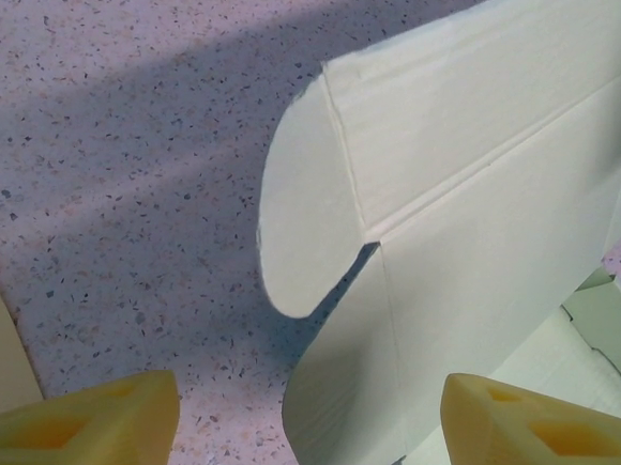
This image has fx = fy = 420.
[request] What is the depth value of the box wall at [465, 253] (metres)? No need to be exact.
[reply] 0.12
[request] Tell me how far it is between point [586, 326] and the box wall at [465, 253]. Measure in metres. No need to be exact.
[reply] 0.17
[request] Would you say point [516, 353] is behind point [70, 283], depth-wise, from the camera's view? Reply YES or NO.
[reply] YES
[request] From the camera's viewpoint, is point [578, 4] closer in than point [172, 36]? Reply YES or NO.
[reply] YES
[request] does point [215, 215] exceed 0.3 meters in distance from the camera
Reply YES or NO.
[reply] NO
